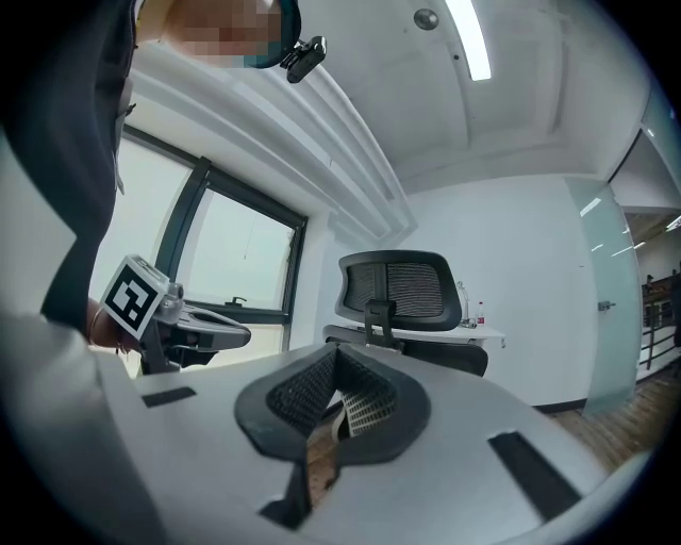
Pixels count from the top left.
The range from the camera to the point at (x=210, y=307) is 774 mm.
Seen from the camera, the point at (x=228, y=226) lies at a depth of 918 mm.
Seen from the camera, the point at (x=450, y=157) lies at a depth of 1694 mm.
